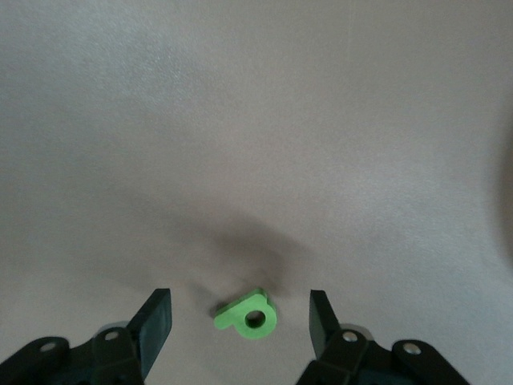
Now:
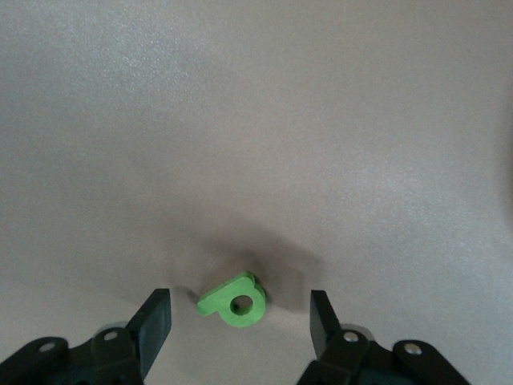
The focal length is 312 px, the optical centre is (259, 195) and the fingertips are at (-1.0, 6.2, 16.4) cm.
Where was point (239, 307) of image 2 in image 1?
[252, 321]
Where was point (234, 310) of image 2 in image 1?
[248, 324]
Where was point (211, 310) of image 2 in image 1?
[227, 323]
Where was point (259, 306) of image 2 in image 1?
[271, 320]
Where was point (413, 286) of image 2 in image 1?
[410, 284]
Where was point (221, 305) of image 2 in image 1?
[237, 319]
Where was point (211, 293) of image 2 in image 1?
[227, 309]
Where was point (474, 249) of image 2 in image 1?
[464, 248]
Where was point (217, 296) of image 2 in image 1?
[233, 311]
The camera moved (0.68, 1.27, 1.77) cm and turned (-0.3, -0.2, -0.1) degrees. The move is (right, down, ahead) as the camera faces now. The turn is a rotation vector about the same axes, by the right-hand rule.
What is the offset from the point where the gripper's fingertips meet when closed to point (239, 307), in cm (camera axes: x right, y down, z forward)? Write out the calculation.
Match in image 1: (252, 321)
Lens distortion: small
Corrected for the turn = (252, 321) rotated by (0.3, 0.2, 0.1) degrees = (253, 319)
Shift in x = 253 − 239 = 14 px
Pixels from centre = 253 − 259 = -6 px
Depth = (focal length × move right − pixels from centre × move ahead) / shift = (312 × 0.68 − (-6) × 1.77) / 14 = (212.16 − (-10.62)) / 14 = 222.78 / 14 = 15.9 cm
Right of the camera = (x − centre x) × depth / focal length = (239 − 259) × 15.9 / 312 = -1.0 cm
Down from the camera = (y − centre y) × depth / focal length = (307 − 195) × 15.9 / 312 = 5.7 cm
Offset = (right, down, depth) − fingertips = (-1.0, 5.7, 15.9) − (-1.0, 6.2, 16.4) = (0.0, -0.5, -0.5) cm
Is that point where the fingertips would close? yes
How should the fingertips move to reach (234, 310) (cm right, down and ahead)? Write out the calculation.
Match in image 1: (248, 324)
Lens distortion: small
Corrected for the turn = (248, 324) rotated by (0.3, 0.2, 0.1) degrees = (249, 322)
Shift in x = 249 − 234 = 15 px
Pixels from centre = 249 − 259 = -10 px
Depth = (focal length × move right − pixels from centre × move ahead) / shift = (312 × 0.68 − (-10) × 1.77) / 15 = (212.16 − (-17.7)) / 15 = 229.86 / 15 = 15.3 cm
Right of the camera = (x − centre x) × depth / focal length = (234 − 259) × 15.3 / 312 = -1.2 cm
Down from the camera = (y − centre y) × depth / focal length = (310 − 195) × 15.3 / 312 = 5.6 cm
Offset = (right, down, depth) − fingertips = (-1.2, 5.6, 15.3) − (-1.0, 6.2, 16.4) = (-0.2, -0.6, -1.1) cm
Is that point where the fingertips would close? yes
